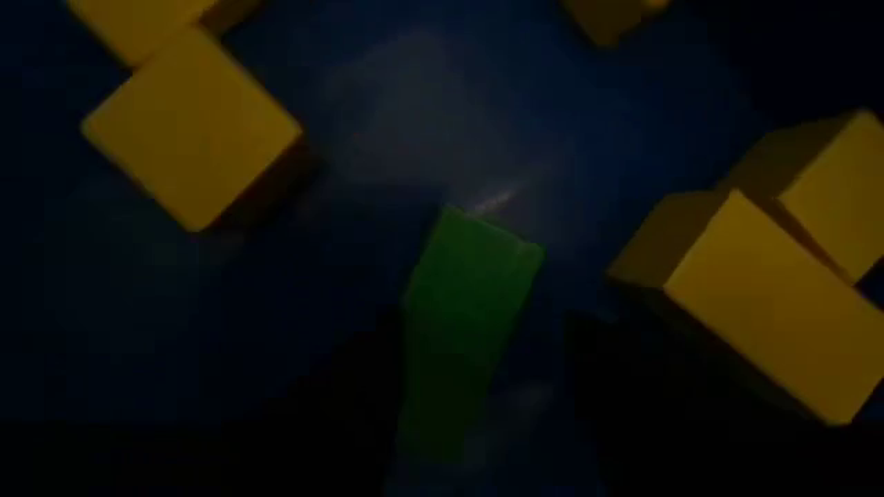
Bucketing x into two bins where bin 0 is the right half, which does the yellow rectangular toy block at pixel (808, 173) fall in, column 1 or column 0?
Column 0.

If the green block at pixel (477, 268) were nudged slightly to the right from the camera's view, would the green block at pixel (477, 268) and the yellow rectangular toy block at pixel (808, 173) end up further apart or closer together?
Closer together.

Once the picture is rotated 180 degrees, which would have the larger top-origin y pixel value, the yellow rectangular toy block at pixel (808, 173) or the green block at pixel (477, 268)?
The yellow rectangular toy block.

